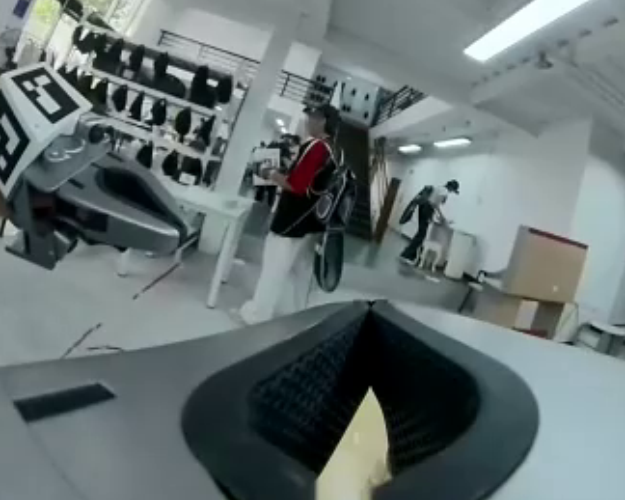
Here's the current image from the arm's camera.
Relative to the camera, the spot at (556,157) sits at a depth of 280.9cm.
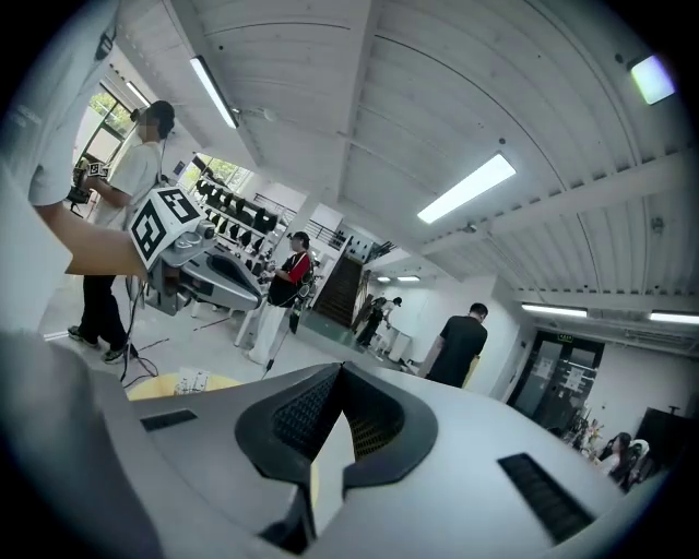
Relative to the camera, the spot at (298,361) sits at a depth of 236.2cm.
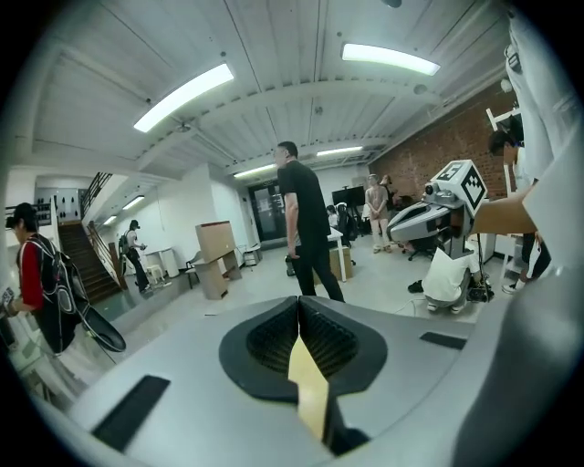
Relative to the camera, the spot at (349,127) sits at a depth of 266.8cm.
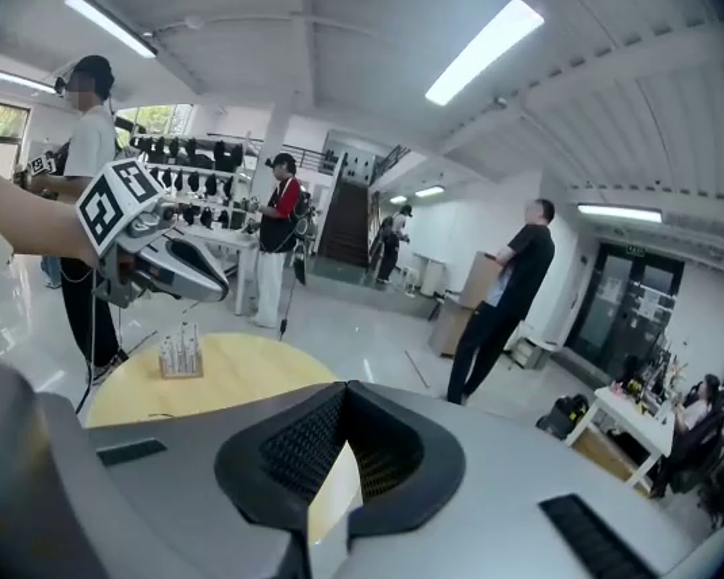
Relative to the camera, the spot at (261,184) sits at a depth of 253.3cm.
